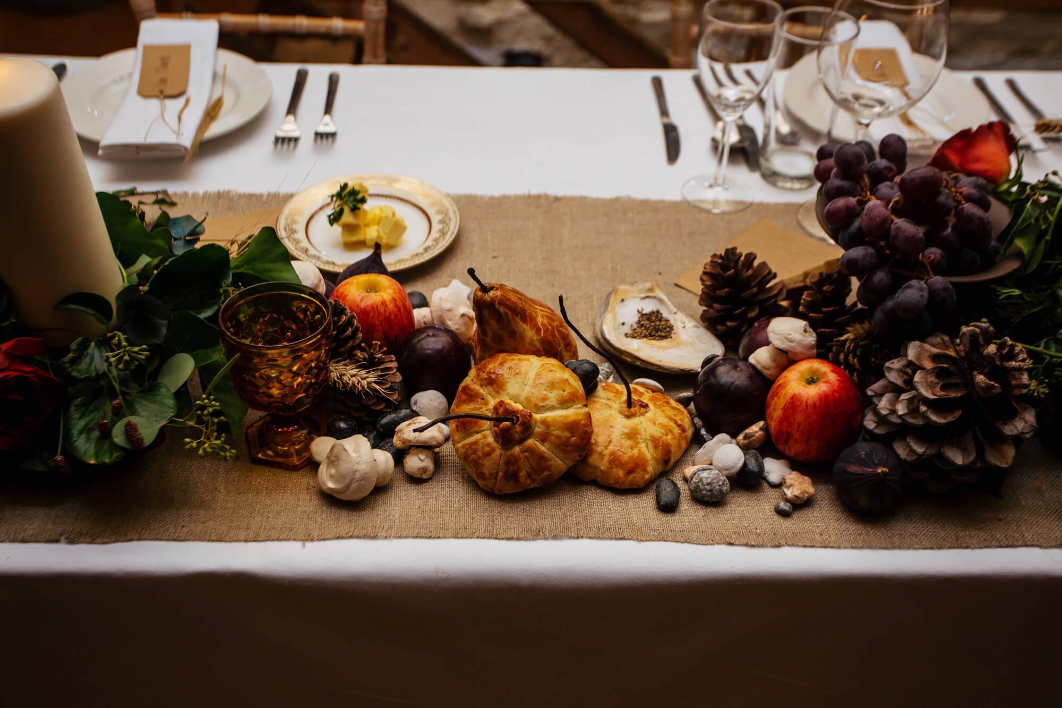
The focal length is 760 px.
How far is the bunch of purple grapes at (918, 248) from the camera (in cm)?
69.9
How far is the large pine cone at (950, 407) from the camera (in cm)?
64.3
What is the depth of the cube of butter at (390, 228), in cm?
99.7
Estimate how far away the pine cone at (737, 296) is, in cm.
85.0
